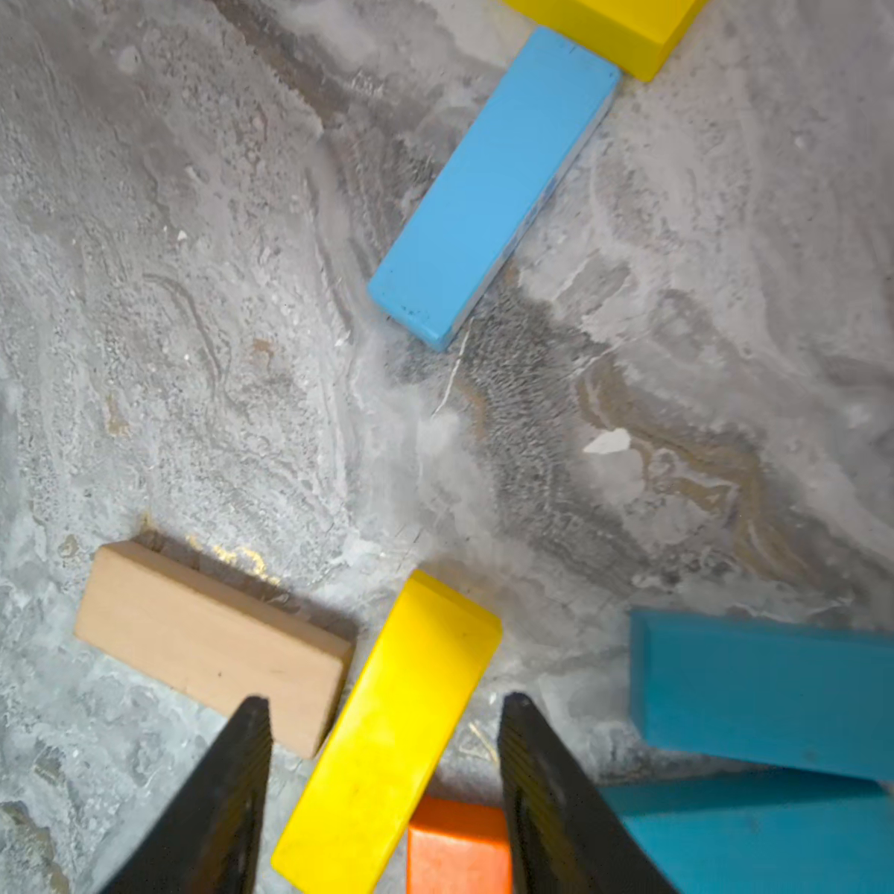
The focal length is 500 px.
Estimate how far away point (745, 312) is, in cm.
14.2
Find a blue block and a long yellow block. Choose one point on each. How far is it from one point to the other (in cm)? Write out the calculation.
Blue block: pixel (550, 100), depth ≈ 14.2 cm
Long yellow block: pixel (421, 675), depth ≈ 14.0 cm
Gap across the image ≈ 15.6 cm
Depth gap = 14.2 - 14.0 = 0.2 cm
Total distance = √(gap across the image² + depth gap²) = √(15.6² + 0.2²) = 15.6 cm
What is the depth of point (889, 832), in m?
0.12
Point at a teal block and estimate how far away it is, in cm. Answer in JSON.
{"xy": [778, 830], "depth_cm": 12.2}
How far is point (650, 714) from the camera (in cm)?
12.8
